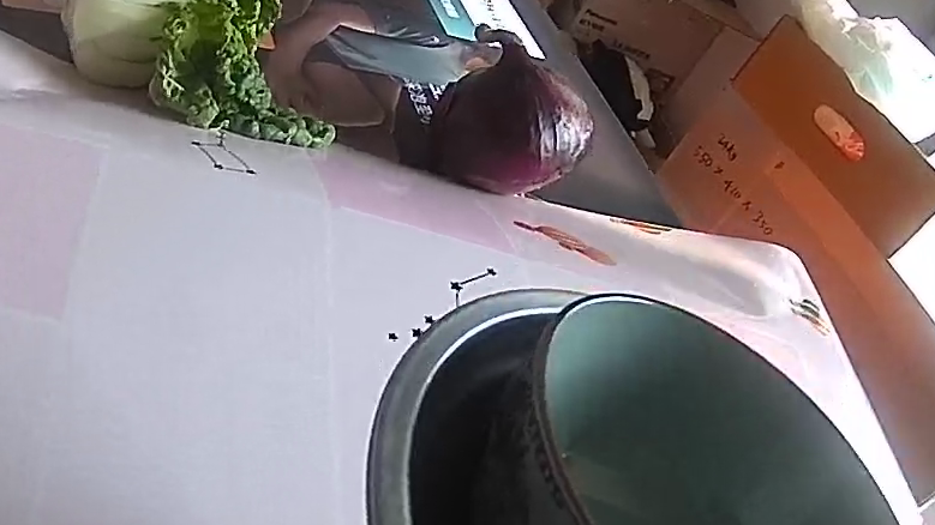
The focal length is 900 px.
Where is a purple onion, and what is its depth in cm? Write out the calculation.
Pixel: (508, 130)
Opposite edges: (455, 82), (556, 179)
Span in the image = sqrt((556 - 455)**2 + (179 - 82)**2) = 140 px
Actual span ~ 8.6 cm
Distance from the camera = focal length * actual span / span in the image = 900 * 8.6 / 140 = 55.3 cm
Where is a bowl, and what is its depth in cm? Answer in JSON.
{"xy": [660, 470], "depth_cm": 20.2}
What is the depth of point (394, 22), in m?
0.66
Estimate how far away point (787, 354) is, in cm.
53.2
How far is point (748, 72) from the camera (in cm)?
106.1
